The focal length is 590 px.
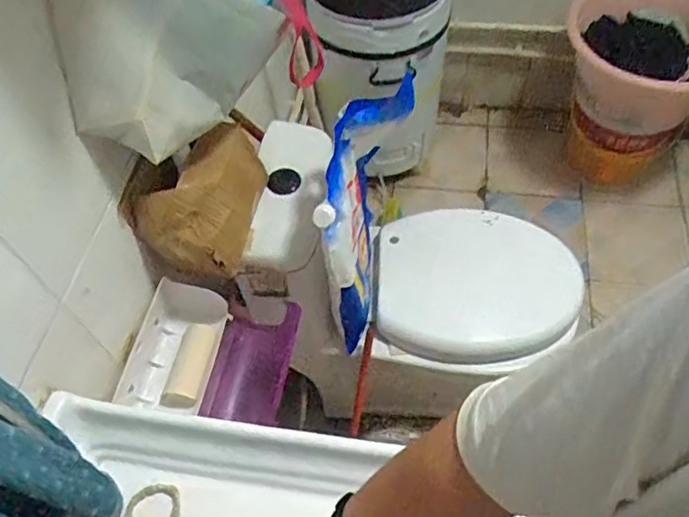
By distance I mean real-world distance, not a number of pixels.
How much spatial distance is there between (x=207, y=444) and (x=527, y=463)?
0.428 metres

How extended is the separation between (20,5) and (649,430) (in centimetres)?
65.3

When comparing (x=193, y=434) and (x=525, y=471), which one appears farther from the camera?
(x=193, y=434)

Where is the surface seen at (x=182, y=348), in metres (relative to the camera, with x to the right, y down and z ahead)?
(-0.260, 0.145, 0.946)

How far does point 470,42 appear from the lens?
5.399 ft

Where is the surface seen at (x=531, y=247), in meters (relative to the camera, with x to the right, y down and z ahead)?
(0.410, -0.023, 1.293)

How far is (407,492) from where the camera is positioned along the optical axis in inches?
15.84

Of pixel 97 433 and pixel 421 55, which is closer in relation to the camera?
pixel 97 433

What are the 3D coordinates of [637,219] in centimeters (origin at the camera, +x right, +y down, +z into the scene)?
(85.5, -11.4, 171.7)

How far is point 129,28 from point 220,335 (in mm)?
498

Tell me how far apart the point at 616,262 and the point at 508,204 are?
1.314 ft

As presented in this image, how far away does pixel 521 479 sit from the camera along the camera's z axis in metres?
0.346

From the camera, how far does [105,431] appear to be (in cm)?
67.6

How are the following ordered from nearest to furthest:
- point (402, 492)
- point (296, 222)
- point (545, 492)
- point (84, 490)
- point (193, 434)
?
1. point (545, 492)
2. point (402, 492)
3. point (84, 490)
4. point (193, 434)
5. point (296, 222)

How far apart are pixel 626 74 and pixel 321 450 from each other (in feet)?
3.131

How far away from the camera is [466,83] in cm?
174.1

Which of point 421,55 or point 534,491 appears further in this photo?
point 421,55

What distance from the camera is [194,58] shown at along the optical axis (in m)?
0.674

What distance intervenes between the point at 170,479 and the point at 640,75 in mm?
1100

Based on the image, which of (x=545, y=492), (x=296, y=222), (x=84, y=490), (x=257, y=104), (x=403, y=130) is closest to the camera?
(x=545, y=492)

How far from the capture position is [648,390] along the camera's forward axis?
0.903 ft

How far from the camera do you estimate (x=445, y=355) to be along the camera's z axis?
1110 mm

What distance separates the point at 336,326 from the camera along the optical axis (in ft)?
3.500
